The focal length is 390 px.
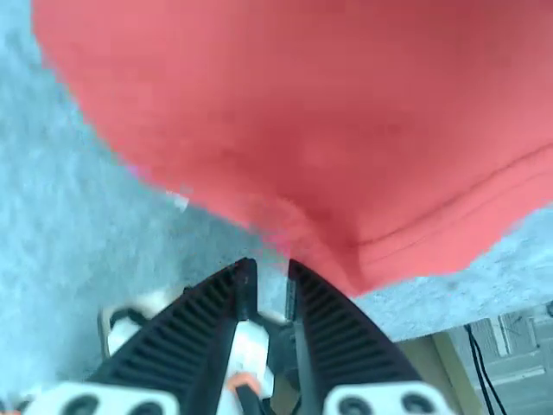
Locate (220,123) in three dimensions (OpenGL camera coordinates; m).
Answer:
(-0.030, 0.040, -0.183)

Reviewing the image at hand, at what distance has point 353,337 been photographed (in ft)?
0.31

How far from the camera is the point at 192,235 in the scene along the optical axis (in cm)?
22.4

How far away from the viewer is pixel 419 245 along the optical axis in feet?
0.71

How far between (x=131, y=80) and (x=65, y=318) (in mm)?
169

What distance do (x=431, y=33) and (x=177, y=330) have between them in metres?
0.15

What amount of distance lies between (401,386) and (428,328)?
189mm

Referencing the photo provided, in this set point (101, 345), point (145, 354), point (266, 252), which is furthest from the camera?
point (101, 345)

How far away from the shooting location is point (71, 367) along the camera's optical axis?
27.8 centimetres

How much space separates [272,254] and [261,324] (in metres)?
0.05

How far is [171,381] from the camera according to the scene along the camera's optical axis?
0.08 meters

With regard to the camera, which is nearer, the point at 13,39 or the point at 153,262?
the point at 13,39

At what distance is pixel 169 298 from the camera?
0.24 metres

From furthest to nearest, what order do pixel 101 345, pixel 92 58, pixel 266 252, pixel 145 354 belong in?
pixel 101 345, pixel 266 252, pixel 92 58, pixel 145 354

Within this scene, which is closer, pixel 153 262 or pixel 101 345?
pixel 153 262

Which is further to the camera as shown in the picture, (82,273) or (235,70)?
(82,273)

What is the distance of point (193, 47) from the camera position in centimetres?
17.0

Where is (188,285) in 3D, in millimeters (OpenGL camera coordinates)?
(-59, -48, -239)

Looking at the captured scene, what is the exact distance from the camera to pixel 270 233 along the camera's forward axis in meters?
0.21

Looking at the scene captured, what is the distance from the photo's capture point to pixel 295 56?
171mm

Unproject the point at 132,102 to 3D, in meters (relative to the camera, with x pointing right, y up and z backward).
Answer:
(-0.072, 0.050, -0.185)

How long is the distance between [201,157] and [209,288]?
0.09 m

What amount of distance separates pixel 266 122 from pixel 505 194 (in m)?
0.13
